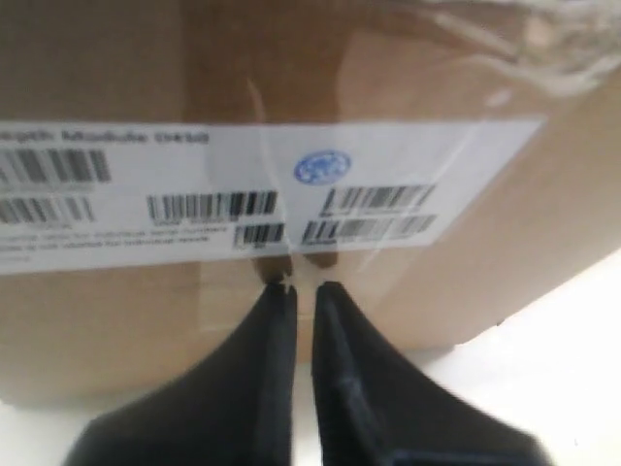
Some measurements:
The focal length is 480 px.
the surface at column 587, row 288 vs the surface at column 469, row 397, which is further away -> the surface at column 587, row 288
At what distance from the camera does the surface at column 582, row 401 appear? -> 0.235 meters
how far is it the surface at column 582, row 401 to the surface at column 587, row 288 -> 0.066 meters
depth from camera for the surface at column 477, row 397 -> 0.227 meters
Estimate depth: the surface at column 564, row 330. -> 0.255 meters
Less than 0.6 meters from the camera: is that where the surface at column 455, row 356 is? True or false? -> true
